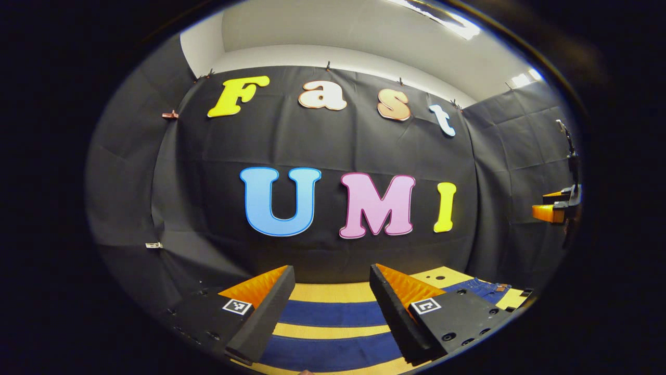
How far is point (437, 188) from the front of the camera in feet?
2.38

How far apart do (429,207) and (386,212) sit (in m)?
0.25

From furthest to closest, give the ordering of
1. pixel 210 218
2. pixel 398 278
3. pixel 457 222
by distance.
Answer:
pixel 457 222, pixel 210 218, pixel 398 278

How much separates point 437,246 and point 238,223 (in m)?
1.01

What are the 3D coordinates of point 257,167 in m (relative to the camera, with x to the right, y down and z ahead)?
(-0.306, -0.109, 0.624)

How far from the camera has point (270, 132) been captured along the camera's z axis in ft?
2.06

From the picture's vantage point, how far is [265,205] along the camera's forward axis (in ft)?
2.08

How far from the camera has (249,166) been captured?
61.9 centimetres

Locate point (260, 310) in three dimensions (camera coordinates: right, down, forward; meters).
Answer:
(-0.041, 0.078, 0.065)

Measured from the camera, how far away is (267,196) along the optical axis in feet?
2.08

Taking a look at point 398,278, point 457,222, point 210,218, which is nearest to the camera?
point 398,278

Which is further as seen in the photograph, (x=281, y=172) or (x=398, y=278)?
(x=281, y=172)

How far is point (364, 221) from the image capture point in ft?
2.25

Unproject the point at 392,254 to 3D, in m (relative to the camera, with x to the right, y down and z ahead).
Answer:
(0.287, 0.345, 0.710)

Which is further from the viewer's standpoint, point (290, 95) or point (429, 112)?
point (429, 112)

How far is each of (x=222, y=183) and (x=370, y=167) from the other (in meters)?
0.64

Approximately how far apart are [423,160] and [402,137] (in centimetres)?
16.5

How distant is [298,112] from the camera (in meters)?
0.65

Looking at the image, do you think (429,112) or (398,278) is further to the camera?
(429,112)

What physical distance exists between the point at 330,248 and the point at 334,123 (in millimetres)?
615

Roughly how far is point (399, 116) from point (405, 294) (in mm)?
867

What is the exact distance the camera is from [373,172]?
686mm

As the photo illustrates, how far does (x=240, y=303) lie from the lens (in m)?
0.06
